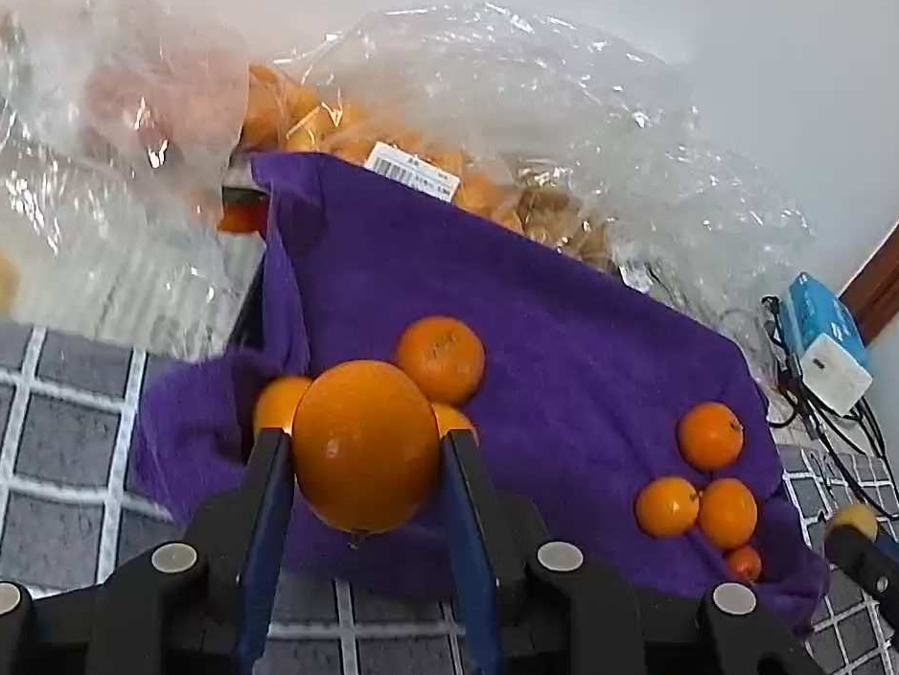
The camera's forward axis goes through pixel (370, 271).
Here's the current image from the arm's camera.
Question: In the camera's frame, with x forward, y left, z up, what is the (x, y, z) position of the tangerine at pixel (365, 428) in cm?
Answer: 11.1, 0.0, -2.6

